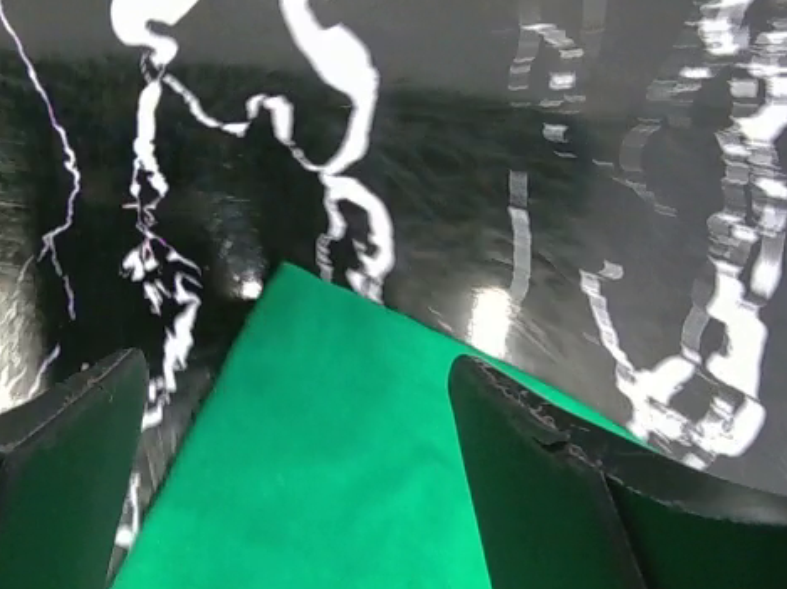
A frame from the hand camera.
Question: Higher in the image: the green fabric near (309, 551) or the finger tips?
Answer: The finger tips.

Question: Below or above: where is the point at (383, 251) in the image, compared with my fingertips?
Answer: Above.

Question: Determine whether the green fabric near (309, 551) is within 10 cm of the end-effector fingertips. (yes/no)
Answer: Yes.

